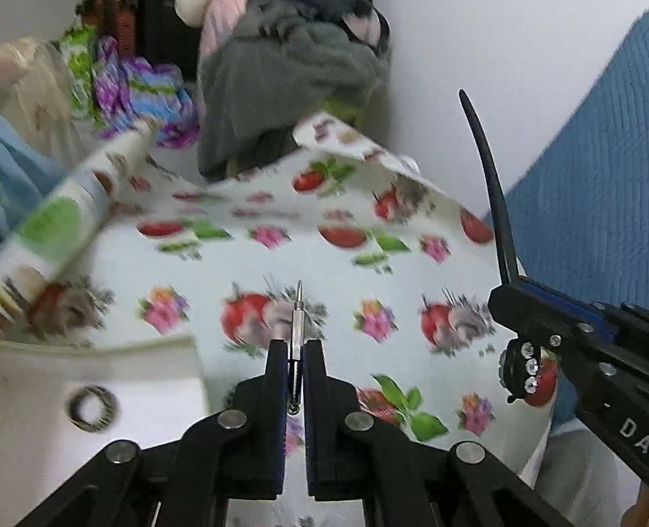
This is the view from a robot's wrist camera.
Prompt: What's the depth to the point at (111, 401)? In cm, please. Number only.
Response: 28.3

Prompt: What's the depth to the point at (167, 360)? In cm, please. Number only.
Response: 26.5

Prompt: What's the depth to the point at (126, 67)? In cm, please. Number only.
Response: 108.7

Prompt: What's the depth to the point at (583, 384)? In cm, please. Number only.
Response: 9.0

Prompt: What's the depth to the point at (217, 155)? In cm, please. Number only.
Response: 89.3

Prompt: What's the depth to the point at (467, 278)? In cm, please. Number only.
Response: 49.9

